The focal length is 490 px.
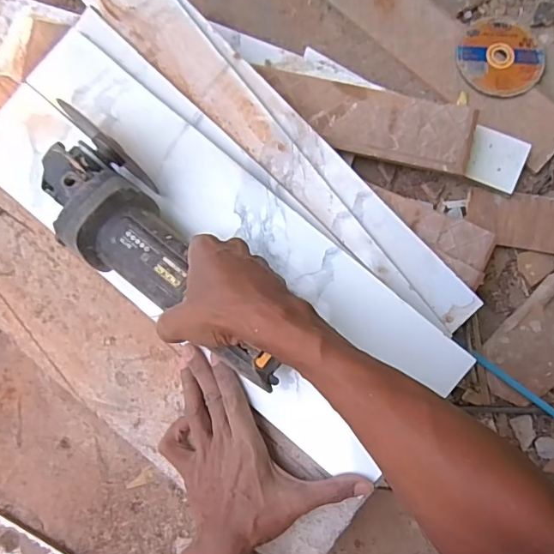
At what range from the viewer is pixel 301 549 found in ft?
1.337

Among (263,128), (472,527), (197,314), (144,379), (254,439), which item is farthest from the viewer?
(263,128)

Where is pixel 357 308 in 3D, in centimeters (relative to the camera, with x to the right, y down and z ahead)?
(7.4, 3.0, 43.6)

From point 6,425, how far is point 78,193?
1.056 ft

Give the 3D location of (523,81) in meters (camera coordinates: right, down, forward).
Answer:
(0.280, -0.216, 0.554)

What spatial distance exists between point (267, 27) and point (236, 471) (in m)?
0.508

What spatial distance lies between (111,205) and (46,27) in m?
0.314

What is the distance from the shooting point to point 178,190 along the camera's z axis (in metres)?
0.490

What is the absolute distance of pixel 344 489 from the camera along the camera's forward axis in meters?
0.393

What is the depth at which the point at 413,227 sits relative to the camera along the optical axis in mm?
505

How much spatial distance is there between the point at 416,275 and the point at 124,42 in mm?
366

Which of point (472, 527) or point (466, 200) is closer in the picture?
point (472, 527)

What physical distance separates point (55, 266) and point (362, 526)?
40.7 cm

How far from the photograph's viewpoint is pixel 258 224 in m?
0.469

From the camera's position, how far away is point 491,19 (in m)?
0.583

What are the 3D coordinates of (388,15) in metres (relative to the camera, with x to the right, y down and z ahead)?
(0.133, -0.296, 0.601)

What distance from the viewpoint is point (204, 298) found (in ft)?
1.159

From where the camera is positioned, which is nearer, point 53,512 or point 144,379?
point 144,379

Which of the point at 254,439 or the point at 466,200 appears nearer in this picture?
the point at 254,439

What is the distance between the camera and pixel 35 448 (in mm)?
569

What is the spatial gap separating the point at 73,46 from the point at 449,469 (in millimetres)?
512

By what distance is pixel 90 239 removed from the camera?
0.420m

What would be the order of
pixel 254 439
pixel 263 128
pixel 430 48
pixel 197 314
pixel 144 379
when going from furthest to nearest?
pixel 430 48
pixel 263 128
pixel 144 379
pixel 254 439
pixel 197 314
